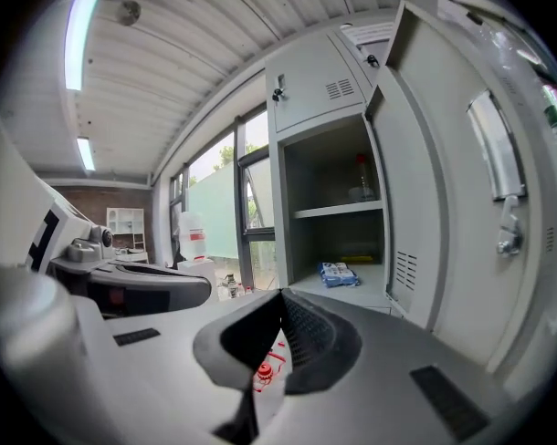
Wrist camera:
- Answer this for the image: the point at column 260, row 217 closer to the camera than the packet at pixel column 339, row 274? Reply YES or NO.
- NO
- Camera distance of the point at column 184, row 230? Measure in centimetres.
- I'd say 115.5 centimetres.
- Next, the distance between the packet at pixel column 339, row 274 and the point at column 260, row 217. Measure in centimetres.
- About 118.9 centimetres, straight-line.
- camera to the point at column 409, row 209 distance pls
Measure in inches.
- It's 6.7 inches away.
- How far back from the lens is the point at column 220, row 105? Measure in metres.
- Approximately 1.291 metres.
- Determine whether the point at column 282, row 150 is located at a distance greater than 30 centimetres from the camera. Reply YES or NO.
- YES
